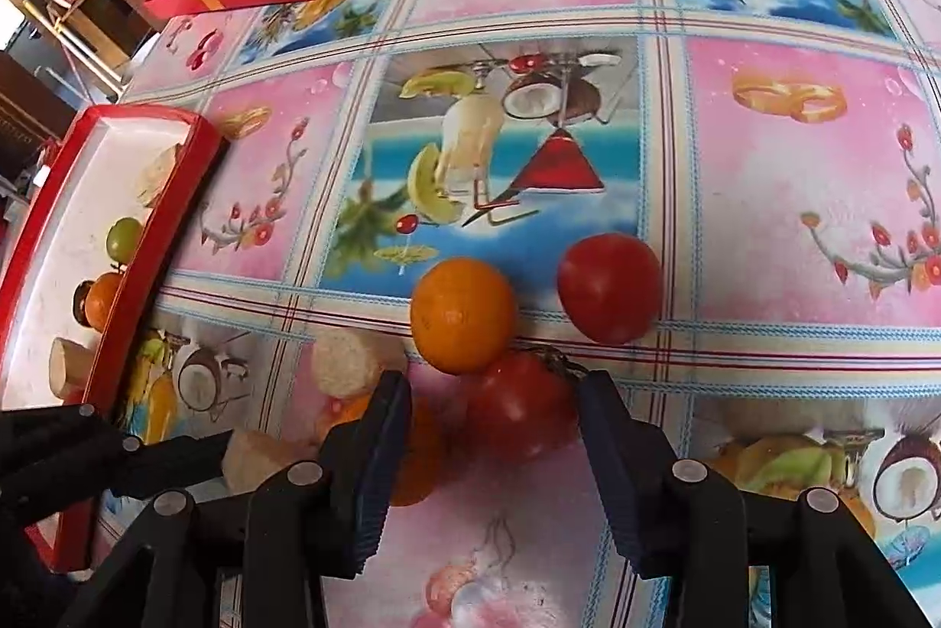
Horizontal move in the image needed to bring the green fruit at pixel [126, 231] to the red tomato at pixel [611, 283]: right.
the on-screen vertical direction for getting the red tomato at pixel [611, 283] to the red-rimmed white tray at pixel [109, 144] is up
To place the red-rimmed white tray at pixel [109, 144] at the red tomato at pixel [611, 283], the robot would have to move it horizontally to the right in the image.
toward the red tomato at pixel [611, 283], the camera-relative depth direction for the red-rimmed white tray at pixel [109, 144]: closer
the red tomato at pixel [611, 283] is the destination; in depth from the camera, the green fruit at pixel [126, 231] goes closer
